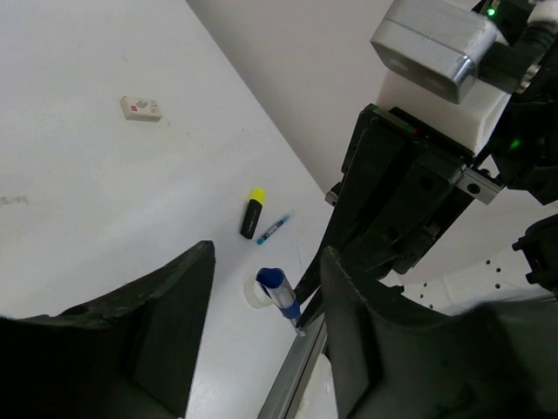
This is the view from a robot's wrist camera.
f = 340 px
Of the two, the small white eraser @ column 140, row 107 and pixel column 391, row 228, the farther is the small white eraser @ column 140, row 107.
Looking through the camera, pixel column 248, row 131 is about 71.4 cm away.
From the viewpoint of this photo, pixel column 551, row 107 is 21.2 cm away.
